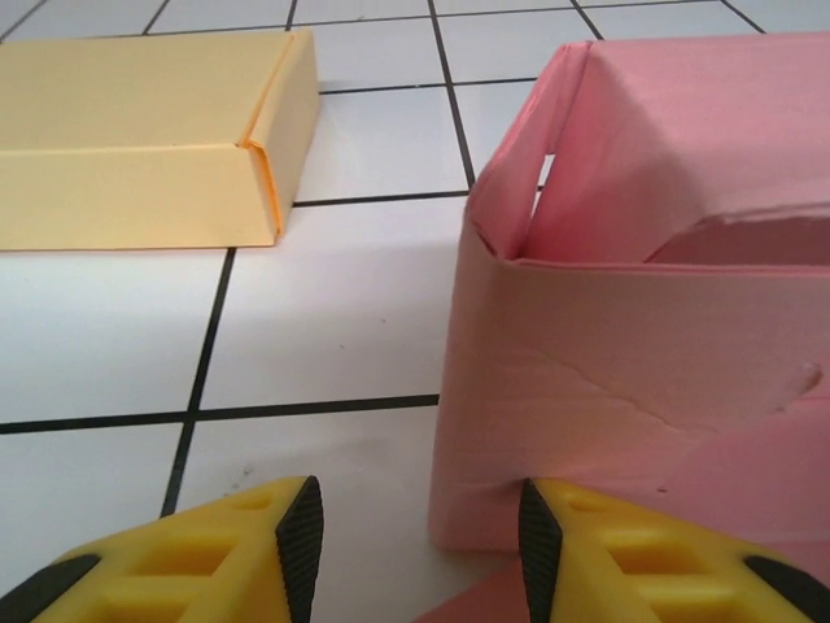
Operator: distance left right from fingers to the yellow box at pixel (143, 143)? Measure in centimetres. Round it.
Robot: Taken left-right from the claw, the yellow box at pixel (143, 143) is located 10 cm to the left.
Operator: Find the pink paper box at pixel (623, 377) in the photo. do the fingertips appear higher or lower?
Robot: The fingertips are lower in the photo.
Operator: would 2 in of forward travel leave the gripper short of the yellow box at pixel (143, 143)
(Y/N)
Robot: Y
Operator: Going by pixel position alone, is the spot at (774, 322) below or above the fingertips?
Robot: The spot at (774, 322) appears above the fingertips in the image.
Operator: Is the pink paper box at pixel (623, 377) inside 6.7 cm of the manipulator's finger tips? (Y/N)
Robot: Y
